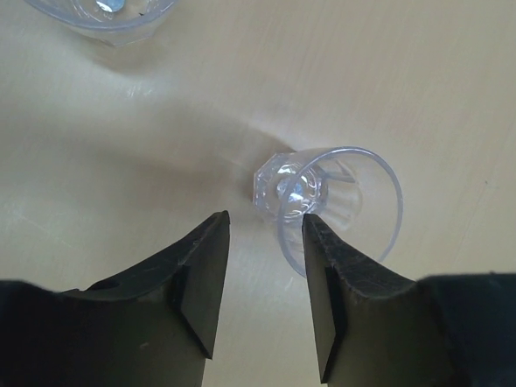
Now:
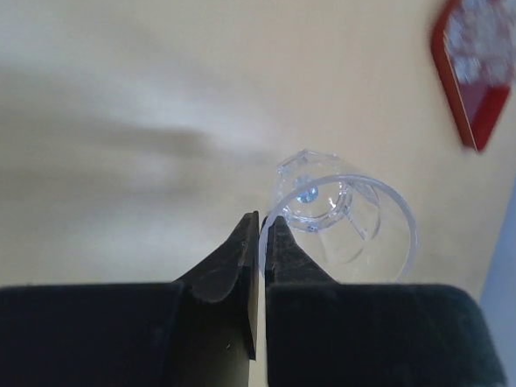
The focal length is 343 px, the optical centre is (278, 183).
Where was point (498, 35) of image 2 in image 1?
out of view
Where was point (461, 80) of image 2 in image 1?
out of view
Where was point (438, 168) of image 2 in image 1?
out of view
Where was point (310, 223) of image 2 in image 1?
moved
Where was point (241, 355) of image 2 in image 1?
on the gripper
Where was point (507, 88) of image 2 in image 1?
out of view
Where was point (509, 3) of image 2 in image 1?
out of view
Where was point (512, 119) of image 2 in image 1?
out of view
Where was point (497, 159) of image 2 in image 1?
out of view
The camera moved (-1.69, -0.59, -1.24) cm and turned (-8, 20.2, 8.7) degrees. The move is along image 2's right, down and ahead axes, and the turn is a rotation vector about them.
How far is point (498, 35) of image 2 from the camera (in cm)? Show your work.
Same point in image 1: out of view, so can't triangulate
Depth by eye ≈ 48.4 cm
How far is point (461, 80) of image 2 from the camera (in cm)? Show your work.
Same point in image 1: out of view, so can't triangulate
Depth by eye ≈ 45.2 cm
